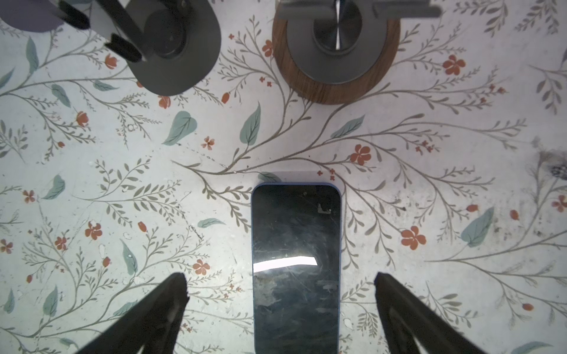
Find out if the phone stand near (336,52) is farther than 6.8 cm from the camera Yes.
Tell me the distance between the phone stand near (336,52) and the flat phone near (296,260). 15.2 cm.
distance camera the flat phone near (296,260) 16.1 cm.
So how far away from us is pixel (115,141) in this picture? 17.4 cm.
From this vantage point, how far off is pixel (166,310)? 7.8 cm.
